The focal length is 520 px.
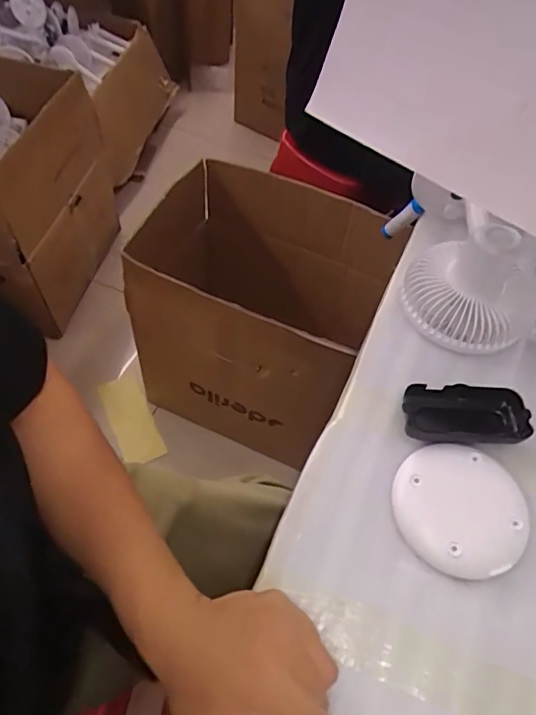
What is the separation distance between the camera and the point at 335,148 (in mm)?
1160

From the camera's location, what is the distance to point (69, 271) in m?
1.49

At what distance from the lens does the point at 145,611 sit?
0.35 meters

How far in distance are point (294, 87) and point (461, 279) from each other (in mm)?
861

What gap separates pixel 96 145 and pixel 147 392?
68.6 centimetres

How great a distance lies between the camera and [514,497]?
0.43 m

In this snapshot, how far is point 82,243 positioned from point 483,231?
125.2 cm

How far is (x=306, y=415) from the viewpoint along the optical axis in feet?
3.44

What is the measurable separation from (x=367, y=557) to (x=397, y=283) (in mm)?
290

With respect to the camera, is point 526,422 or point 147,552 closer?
point 147,552

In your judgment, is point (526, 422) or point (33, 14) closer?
point (526, 422)

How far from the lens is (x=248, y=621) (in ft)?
1.13

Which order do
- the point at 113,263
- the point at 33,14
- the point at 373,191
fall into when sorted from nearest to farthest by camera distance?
1. the point at 373,191
2. the point at 113,263
3. the point at 33,14

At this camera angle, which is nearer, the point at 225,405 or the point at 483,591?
the point at 483,591

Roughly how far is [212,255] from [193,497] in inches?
32.78

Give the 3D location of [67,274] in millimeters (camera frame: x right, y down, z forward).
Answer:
(-575, -237, 1484)

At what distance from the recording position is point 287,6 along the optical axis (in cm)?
179.9

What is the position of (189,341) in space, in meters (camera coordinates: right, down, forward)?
(-0.156, -0.031, 1.034)

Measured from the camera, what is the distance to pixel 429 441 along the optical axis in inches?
17.98

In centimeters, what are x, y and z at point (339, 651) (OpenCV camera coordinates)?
(5.1, 21.1, 37.2)

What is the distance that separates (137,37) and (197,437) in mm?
1785

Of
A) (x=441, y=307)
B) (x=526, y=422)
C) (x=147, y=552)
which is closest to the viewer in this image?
(x=147, y=552)

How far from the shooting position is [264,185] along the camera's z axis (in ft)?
3.86
